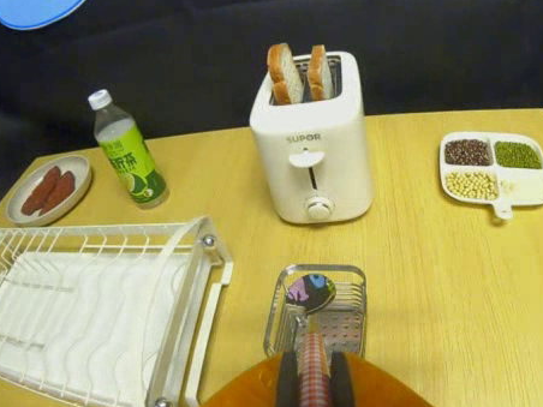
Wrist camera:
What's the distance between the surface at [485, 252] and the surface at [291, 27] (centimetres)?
50.7
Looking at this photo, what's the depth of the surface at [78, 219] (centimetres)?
58.2
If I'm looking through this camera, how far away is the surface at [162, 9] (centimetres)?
58.5
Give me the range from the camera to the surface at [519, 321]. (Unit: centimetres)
29.3
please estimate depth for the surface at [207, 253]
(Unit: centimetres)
42.7
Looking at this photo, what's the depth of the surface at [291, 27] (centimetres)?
60.3
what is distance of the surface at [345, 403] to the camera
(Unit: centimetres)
10.3
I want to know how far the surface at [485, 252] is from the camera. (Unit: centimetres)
36.3
